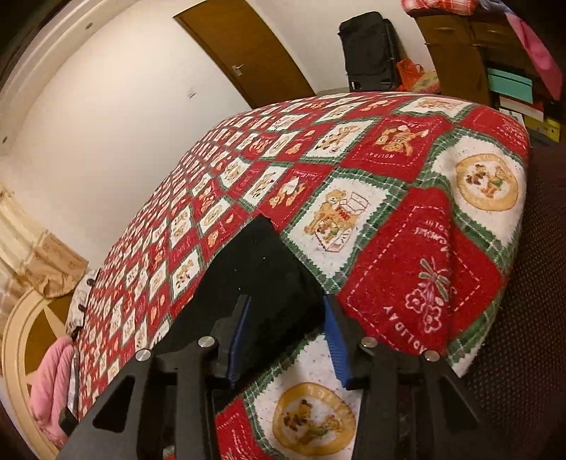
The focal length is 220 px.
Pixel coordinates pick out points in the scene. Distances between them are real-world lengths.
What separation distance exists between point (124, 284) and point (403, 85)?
207.6cm

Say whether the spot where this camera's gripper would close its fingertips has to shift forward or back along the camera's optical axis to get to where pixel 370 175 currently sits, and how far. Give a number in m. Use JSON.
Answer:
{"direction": "forward", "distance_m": 0.026}

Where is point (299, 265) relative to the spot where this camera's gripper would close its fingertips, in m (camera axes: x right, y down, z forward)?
(0.009, -0.021, 0.020)

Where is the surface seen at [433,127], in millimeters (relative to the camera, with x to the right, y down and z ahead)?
(124, -96, 131)

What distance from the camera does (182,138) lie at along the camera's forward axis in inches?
76.74

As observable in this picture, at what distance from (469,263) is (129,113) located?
261.2 centimetres

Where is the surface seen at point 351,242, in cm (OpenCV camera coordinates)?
(4.2, 0.0, 13.3)

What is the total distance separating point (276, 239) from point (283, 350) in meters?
0.100

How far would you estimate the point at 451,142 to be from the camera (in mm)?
112

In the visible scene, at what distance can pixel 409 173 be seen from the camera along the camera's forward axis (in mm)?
125

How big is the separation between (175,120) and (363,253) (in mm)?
2464

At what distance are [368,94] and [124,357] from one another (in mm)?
809

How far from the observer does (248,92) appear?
79.91 inches

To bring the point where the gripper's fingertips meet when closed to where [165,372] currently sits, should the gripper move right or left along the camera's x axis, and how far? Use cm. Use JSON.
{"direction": "left", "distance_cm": 4.3}

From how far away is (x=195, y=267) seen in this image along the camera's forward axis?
1.032 feet

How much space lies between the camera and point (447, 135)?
0.117 metres

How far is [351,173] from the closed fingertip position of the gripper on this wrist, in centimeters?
12.0

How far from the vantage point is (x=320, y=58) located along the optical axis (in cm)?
180.0

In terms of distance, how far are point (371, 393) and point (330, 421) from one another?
0.056 m

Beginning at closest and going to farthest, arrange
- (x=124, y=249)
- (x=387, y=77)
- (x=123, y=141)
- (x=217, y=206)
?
(x=217, y=206)
(x=124, y=249)
(x=387, y=77)
(x=123, y=141)

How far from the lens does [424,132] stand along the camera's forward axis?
0.135 metres

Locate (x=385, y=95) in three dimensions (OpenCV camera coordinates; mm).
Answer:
(182, -268, 295)

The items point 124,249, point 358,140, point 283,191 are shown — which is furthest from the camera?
point 124,249

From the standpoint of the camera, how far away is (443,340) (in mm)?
69

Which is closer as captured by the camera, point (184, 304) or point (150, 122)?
point (184, 304)

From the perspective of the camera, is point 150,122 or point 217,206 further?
point 150,122

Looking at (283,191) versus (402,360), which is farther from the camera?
(283,191)
